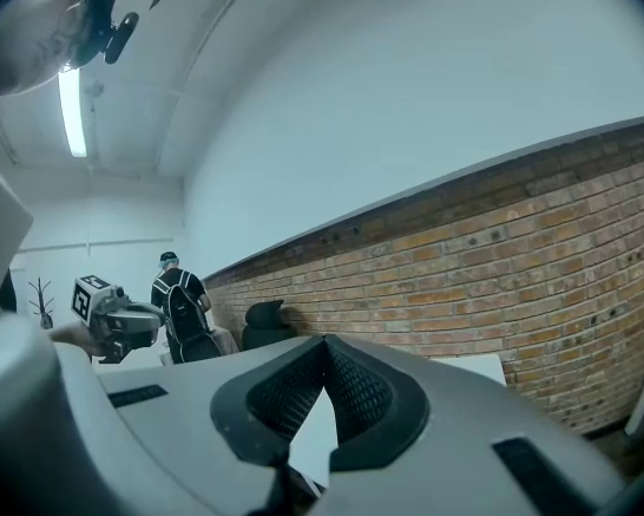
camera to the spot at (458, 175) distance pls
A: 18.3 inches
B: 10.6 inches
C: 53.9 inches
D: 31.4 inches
A: 18.3 inches

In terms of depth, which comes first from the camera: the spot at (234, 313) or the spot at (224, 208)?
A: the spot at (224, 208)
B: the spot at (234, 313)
A: the spot at (224, 208)

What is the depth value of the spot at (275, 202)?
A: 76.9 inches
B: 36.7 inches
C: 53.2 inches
B: 36.7 inches

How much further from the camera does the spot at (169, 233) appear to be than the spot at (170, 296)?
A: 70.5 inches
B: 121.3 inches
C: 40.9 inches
C: 40.9 inches

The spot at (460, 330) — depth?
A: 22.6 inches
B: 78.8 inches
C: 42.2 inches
A: 22.6 inches

